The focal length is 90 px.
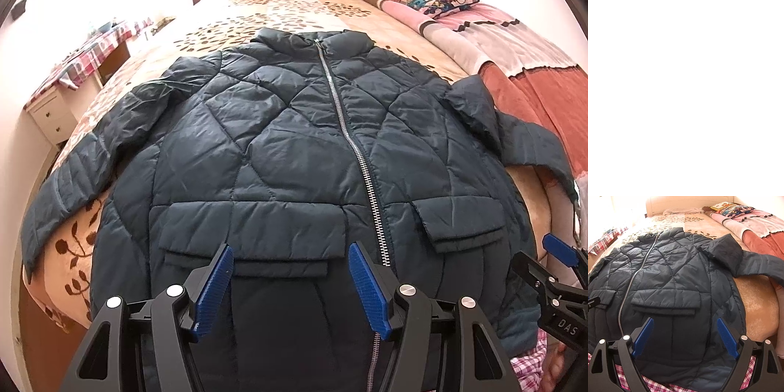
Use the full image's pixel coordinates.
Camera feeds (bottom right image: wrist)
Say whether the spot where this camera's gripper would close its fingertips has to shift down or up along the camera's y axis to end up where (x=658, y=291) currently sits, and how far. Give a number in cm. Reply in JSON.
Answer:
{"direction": "up", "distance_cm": 4.3}

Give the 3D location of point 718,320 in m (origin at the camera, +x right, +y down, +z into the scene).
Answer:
(0.040, 0.033, 0.108)

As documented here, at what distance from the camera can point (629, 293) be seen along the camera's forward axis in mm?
196

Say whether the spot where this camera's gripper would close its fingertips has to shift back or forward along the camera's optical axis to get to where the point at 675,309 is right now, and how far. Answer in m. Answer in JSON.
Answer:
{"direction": "forward", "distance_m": 0.042}

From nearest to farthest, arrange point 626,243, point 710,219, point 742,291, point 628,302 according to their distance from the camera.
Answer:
point 628,302 → point 742,291 → point 626,243 → point 710,219

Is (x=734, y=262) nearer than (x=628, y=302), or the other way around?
(x=628, y=302)

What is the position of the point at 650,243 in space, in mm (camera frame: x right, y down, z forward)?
(-168, -236, 368)

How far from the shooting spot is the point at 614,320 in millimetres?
166

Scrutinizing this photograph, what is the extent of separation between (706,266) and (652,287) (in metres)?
0.16

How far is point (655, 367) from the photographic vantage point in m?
0.15

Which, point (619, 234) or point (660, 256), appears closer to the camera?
point (660, 256)

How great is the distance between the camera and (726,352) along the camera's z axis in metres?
0.14

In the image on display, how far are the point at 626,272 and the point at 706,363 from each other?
31.8 centimetres

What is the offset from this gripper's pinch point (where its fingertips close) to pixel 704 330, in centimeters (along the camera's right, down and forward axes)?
(3.7, 3.1, 3.4)

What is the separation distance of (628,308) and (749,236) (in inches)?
22.93

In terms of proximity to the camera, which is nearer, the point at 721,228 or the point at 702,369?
the point at 702,369

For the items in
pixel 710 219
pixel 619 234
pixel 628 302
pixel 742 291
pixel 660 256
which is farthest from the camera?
pixel 619 234

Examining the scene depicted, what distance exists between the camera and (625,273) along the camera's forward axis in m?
0.23

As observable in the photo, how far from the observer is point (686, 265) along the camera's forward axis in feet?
0.83

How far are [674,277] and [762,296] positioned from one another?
0.870 ft

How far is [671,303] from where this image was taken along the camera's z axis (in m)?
0.17

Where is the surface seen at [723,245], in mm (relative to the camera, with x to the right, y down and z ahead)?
(124, -158, 255)

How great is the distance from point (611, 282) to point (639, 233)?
58.9cm

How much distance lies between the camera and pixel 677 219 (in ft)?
2.53

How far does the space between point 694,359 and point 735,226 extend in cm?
70.9

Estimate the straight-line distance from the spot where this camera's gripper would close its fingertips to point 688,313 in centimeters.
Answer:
3.9

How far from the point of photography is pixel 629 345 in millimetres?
60
